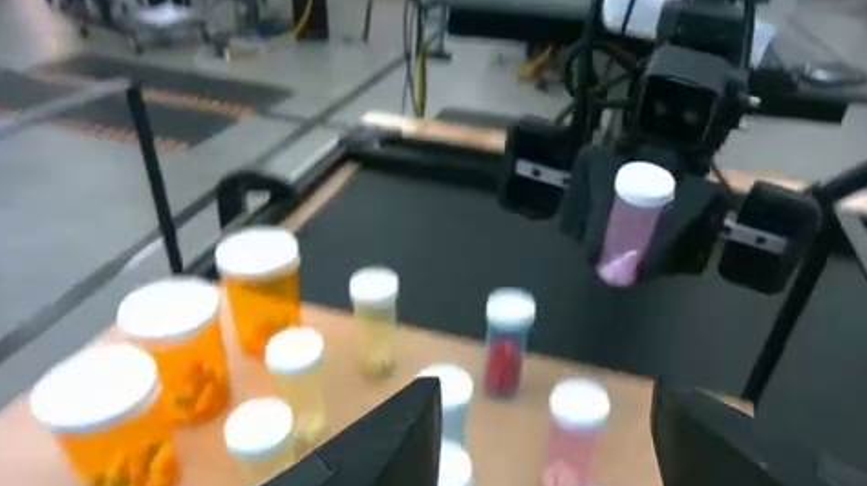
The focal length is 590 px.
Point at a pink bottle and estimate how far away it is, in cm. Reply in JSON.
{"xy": [646, 183], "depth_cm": 26.9}
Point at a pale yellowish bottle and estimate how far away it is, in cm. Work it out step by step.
Position in the image: (297, 342)
Edge pixels: (294, 327), (297, 433)
Size in the image = sqrt((297 - 294)**2 + (433 - 327)**2) = 106 px
Real size ~ 5.6 cm
Distance from the camera = focal length * real size / size in the image = 590 * 5.6 / 106 = 31.2 cm
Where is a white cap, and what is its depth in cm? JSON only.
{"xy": [97, 388], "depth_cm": 24.8}
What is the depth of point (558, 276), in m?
0.549
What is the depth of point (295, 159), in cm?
252.8
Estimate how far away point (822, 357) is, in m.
0.490
